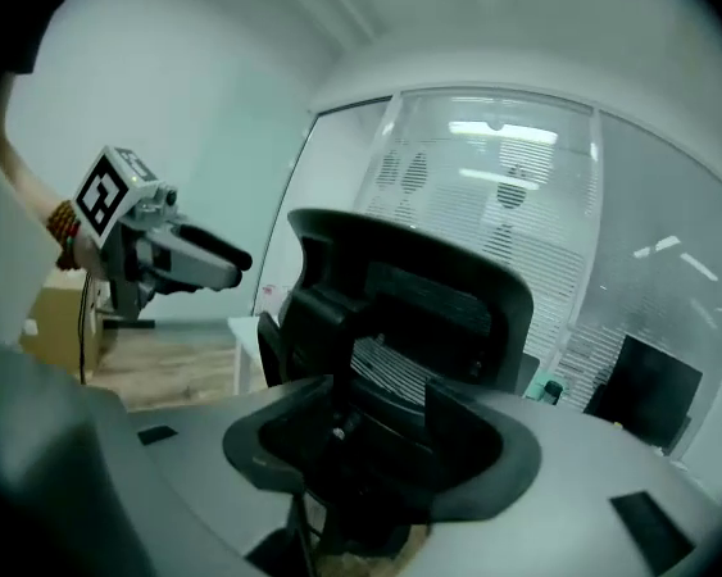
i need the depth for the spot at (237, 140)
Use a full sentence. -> The distance between the camera and the spot at (237, 140) comes out to 1.29 meters.
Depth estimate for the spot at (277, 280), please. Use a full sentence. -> As far as I can tell, the spot at (277, 280) is 1.80 meters from the camera.
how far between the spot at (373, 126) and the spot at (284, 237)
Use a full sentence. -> Measured in 3D, the distance from the spot at (373, 126) to the spot at (284, 237) is 1.23 meters.
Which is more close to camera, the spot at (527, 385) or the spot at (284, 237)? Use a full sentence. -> Of the spot at (527, 385) and the spot at (284, 237), the camera is closer to the spot at (527, 385).
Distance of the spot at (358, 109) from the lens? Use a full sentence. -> The spot at (358, 109) appears at a camera distance of 1.27 meters.
